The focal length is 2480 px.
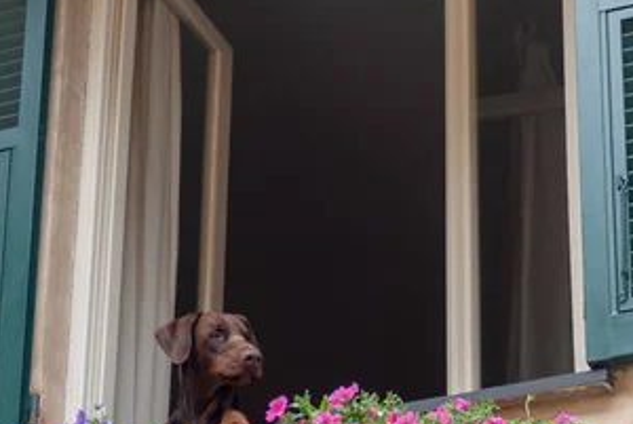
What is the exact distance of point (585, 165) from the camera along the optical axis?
547 cm

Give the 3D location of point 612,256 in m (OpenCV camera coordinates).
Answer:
(0.64, 0.10, 5.34)

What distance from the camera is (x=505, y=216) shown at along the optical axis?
246 inches

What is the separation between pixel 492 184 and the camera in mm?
6189

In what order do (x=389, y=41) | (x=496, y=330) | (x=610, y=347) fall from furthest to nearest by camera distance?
(x=389, y=41) → (x=496, y=330) → (x=610, y=347)

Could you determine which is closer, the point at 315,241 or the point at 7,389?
the point at 7,389

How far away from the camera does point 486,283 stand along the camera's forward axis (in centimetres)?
621

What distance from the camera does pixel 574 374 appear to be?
5304 mm

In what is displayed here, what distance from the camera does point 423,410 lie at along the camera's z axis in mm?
5323

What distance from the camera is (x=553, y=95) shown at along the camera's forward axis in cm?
635

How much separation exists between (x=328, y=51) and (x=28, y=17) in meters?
2.53

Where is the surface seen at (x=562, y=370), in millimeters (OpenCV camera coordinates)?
(600, 386, 6042)

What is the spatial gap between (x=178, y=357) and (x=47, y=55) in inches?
37.0

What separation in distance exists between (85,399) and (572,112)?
4.43 feet

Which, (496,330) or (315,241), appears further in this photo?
(315,241)

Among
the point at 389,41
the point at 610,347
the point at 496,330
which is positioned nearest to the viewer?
the point at 610,347

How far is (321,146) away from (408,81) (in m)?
0.52

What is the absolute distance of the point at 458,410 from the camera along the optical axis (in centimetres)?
500

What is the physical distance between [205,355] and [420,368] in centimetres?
414

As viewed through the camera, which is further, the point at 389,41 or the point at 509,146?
the point at 389,41

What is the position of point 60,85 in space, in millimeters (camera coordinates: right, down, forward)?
(-645, -318, 6253)

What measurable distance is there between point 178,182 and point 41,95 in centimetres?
61

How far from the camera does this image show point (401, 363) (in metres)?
9.93
